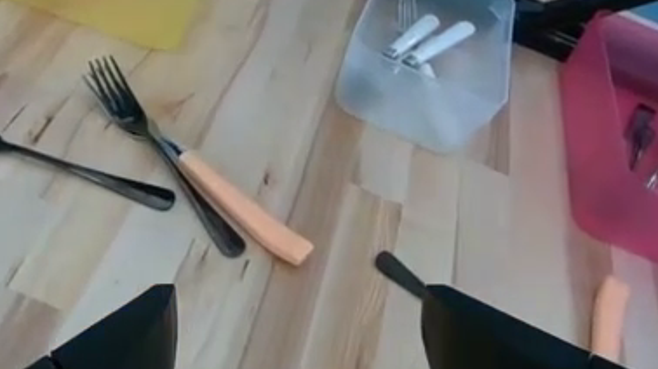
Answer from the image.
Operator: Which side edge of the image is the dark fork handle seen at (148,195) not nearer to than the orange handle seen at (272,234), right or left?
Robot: right
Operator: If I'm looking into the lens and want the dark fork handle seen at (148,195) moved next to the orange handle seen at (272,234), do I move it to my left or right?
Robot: left
